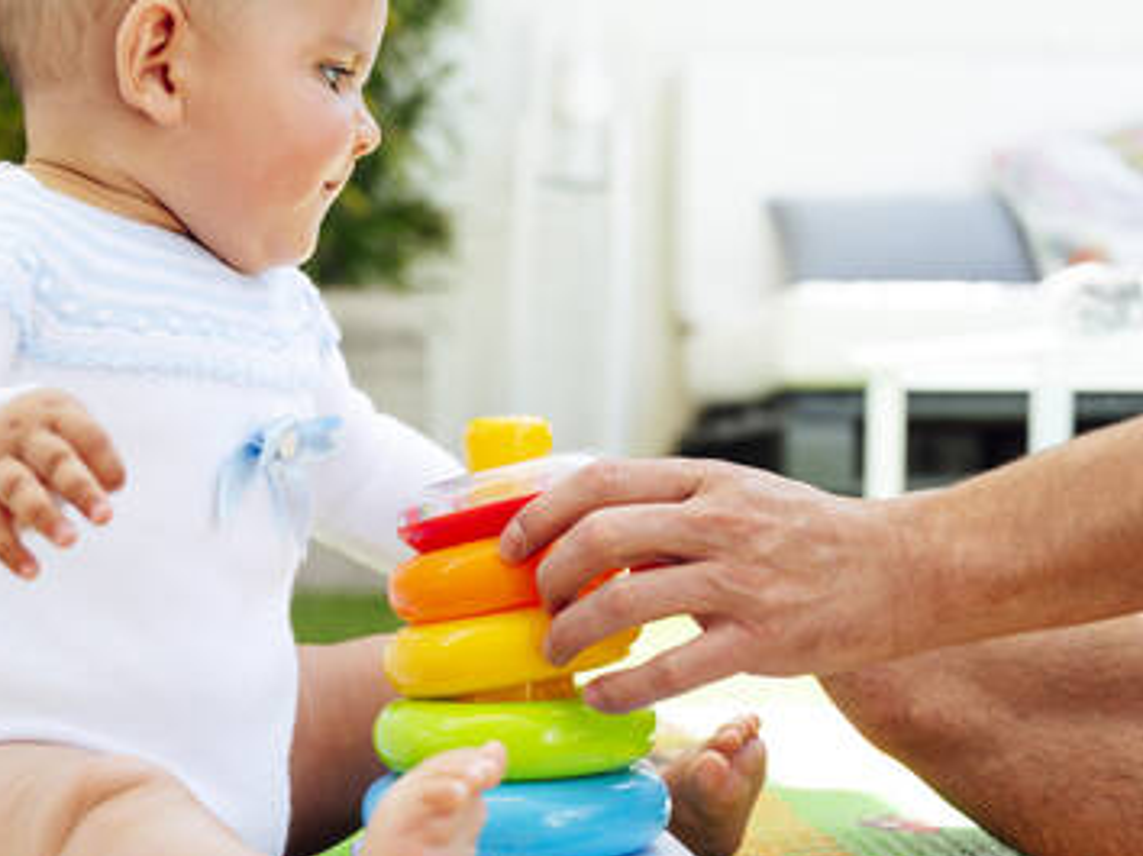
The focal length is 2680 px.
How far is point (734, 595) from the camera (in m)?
0.981
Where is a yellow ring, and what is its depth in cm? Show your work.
Position in the image: (485, 654)
Opposite edges: (385, 663), (634, 637)
Size in pixels = sqrt((634 - 385)**2 + (663 - 637)**2) = 250 px
Actual size ~ 9.8 cm
Depth = focal length * actual size / size in pixels = 2680 * 9.8 / 250 = 105.1 cm
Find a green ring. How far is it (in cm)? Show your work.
Position in the image: (518, 731)
Opposite edges: (376, 728), (650, 741)
Size in pixels = sqrt((650 - 376)**2 + (741 - 728)**2) = 274 px
Actual size ~ 10.8 cm
Depth = focal length * actual size / size in pixels = 2680 * 10.8 / 274 = 105.6 cm
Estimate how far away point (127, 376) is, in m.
1.061
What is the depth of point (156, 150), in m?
1.095
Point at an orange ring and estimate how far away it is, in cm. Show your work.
Position in the image: (463, 583)
Opposite edges: (392, 592), (534, 576)
Size in pixels = sqrt((534 - 392)**2 + (592 - 576)**2) = 143 px
Actual size ~ 5.7 cm
Depth = focal length * actual size / size in pixels = 2680 * 5.7 / 143 = 106.8 cm
